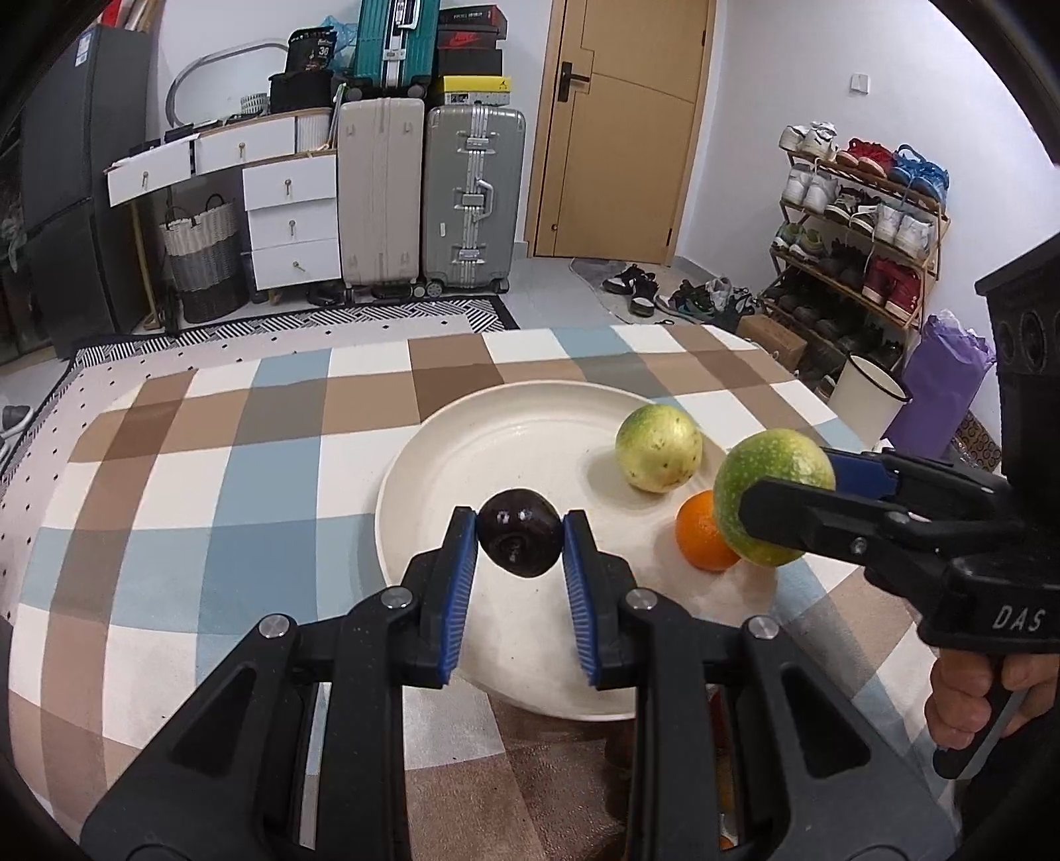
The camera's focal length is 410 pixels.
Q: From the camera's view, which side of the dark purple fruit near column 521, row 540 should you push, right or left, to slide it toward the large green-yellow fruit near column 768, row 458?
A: Left
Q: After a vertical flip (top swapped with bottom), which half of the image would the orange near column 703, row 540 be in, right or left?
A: Right
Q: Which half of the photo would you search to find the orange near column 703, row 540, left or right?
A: Right
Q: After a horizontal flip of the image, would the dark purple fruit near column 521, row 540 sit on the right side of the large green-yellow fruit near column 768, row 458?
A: Yes
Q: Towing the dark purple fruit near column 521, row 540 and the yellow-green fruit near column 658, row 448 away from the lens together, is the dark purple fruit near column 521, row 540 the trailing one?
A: Yes
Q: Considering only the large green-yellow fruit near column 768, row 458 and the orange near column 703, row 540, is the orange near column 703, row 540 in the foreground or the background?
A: The background
